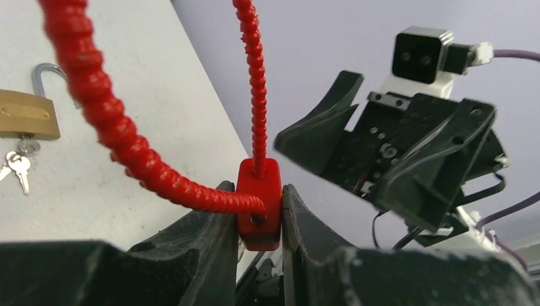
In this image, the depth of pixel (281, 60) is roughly 78.5 centimetres.
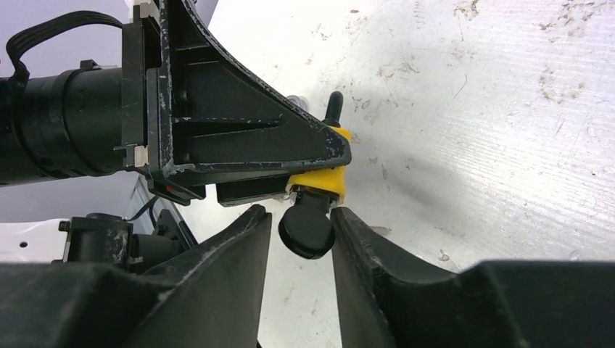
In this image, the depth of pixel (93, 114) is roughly 15.4 centimetres.
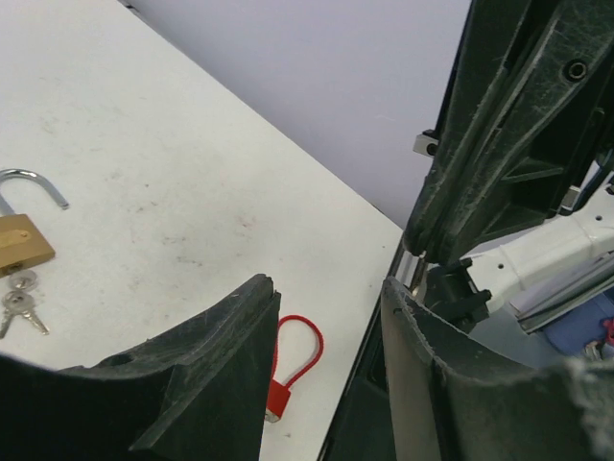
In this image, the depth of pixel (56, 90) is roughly 55.4 centimetres.
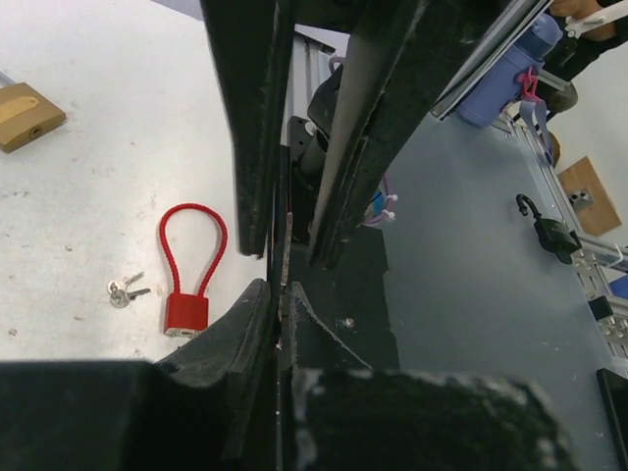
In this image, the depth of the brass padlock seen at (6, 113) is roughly 36.0 centimetres.
